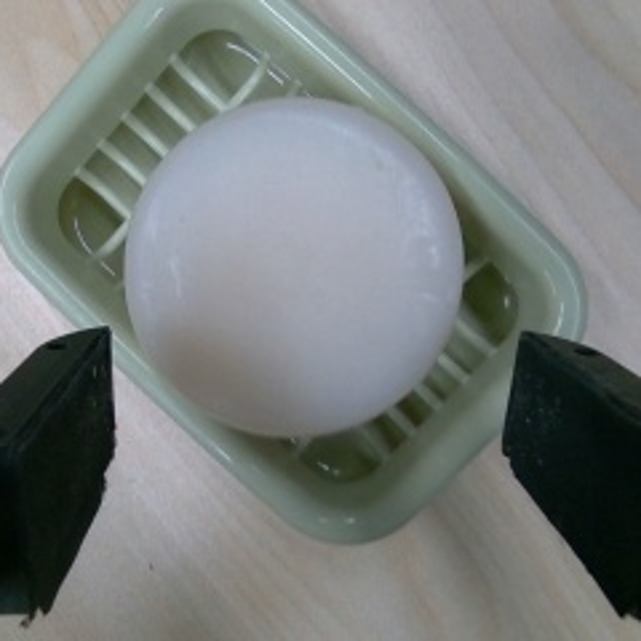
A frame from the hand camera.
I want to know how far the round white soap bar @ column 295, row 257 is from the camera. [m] 0.105 m
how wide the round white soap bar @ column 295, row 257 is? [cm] 6.2 cm
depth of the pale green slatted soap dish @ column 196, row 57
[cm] 13.5 cm
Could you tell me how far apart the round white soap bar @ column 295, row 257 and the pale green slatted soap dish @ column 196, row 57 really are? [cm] 6.3 cm
